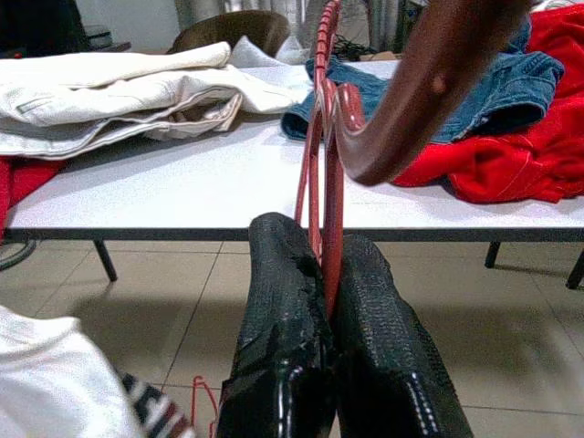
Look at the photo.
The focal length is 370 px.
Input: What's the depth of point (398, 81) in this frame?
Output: It's roughly 1.8 inches from the lens.
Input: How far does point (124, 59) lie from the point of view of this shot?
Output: It's roughly 20.6 inches from the lens.
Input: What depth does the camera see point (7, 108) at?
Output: I'd estimate 14.7 inches.
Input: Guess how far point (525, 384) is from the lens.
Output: Estimated at 34.7 inches.
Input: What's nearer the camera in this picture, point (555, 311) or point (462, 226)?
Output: The nearer one is point (462, 226).
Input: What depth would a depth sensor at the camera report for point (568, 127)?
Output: Its depth is about 12.7 inches.
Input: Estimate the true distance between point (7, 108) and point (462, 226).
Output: Just about 17.6 inches.
